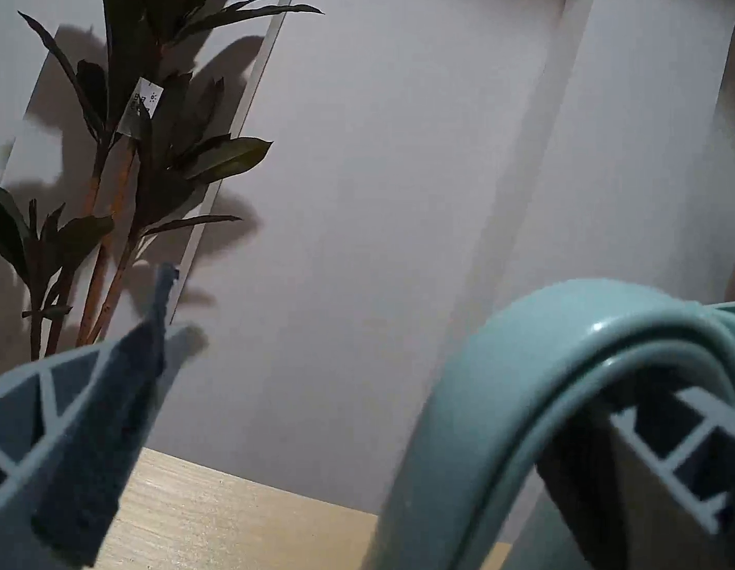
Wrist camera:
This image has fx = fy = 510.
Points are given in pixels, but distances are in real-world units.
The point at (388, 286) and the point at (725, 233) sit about 1.26m from each other.
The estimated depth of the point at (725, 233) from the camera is 1.72m.
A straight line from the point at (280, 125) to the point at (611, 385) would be 1.43m long.
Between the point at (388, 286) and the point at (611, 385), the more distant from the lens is the point at (388, 286).
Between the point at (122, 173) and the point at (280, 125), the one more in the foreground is the point at (122, 173).
